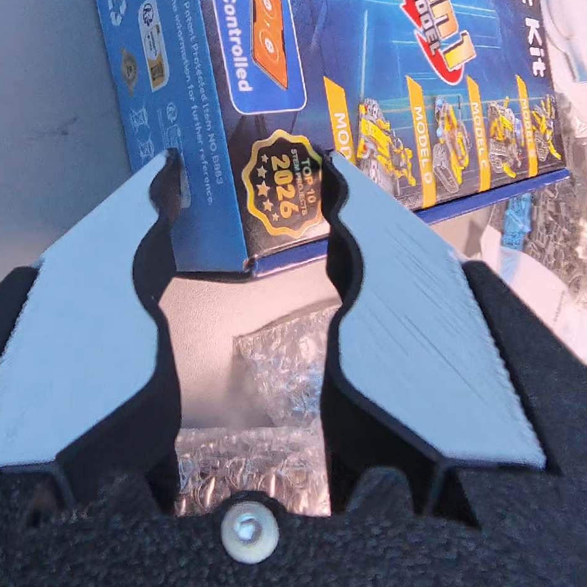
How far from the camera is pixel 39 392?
0.07 metres

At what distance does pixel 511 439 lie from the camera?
0.234ft

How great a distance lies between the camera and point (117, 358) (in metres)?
0.08

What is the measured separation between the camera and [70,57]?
15.2cm

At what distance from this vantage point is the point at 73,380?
0.07 meters

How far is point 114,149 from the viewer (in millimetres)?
165

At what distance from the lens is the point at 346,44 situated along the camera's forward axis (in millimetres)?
155

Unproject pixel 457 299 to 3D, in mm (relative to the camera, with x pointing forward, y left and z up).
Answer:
(90, -27, 0)

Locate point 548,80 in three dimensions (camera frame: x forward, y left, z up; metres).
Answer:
(0.253, -0.129, 0.111)

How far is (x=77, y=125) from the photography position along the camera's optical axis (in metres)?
0.16

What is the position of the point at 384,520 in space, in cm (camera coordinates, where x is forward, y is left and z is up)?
(5.9, -0.9, -2.3)

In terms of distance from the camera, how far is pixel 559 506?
0.215 feet
